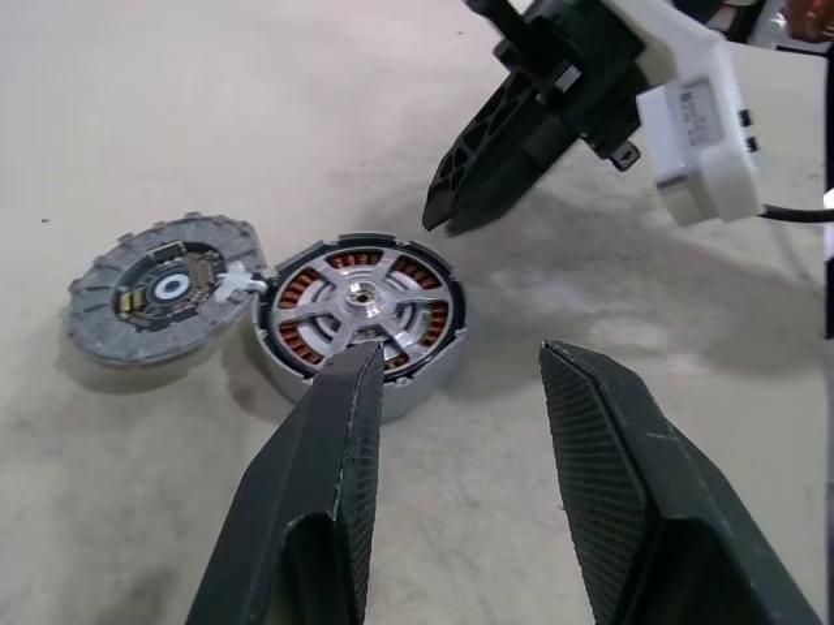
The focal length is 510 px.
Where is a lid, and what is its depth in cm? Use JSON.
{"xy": [146, 309], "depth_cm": 22.7}
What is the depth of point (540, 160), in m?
0.21
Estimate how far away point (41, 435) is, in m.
0.21
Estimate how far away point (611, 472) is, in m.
0.07
